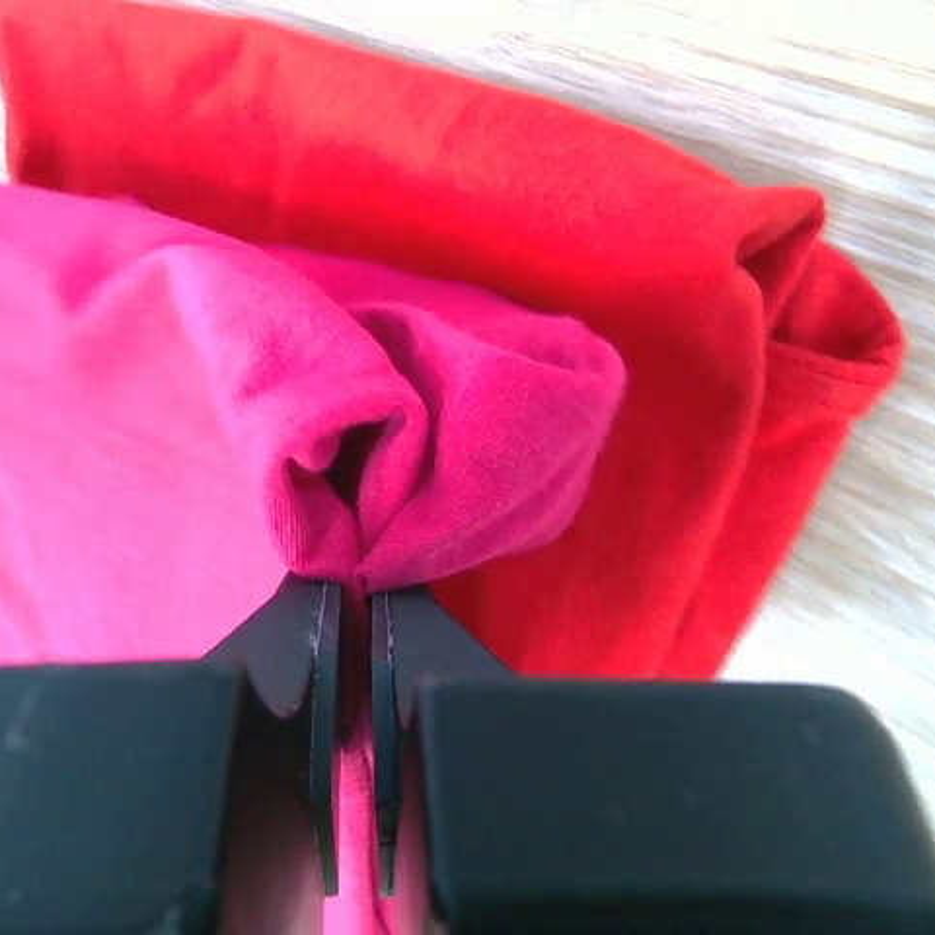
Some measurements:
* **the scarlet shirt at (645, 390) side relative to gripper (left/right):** right
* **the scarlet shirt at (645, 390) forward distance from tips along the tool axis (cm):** 2
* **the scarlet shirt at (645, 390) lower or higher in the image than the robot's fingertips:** higher
